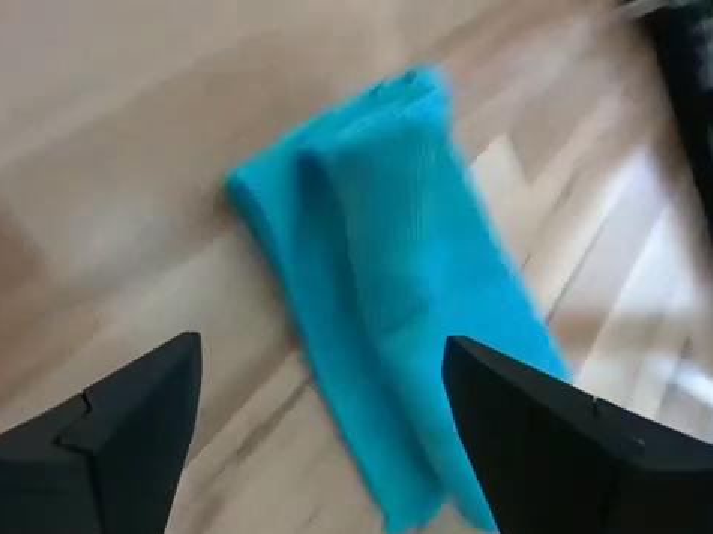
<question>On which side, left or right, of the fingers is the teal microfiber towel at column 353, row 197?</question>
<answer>Right</answer>
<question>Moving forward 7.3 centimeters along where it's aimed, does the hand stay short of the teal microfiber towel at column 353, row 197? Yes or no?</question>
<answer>No</answer>
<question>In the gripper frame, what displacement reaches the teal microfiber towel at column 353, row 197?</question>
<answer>1.0 centimeters right, 2.6 centimeters up, 5.8 centimeters forward</answer>
